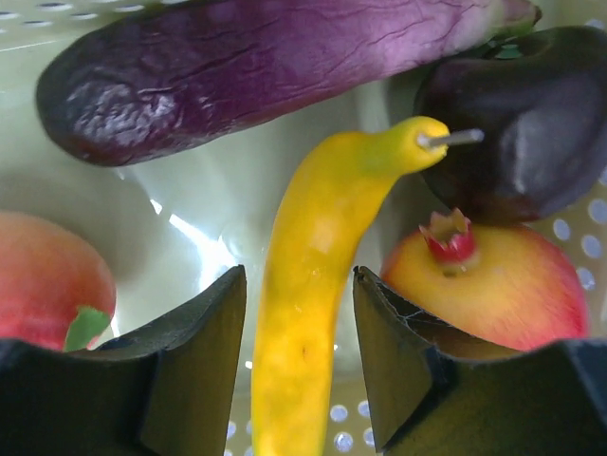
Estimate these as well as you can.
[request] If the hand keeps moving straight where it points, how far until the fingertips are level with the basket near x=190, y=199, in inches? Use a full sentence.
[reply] In the gripper's forward direction, the gap from the tips to the basket near x=190, y=199 measures 1.2 in.
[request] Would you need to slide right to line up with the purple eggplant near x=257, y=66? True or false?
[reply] false
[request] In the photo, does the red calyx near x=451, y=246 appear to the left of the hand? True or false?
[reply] false
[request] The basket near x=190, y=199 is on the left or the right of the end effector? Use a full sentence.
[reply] Measured against the claw, the basket near x=190, y=199 lies left.
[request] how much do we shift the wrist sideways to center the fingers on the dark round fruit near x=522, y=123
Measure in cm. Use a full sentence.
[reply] Relative to the jaws, the side-to-side position of the dark round fruit near x=522, y=123 is 6.1 cm right.
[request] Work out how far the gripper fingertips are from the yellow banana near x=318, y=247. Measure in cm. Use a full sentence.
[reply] The distance separating the yellow banana near x=318, y=247 from the fingertips is 1.9 cm.
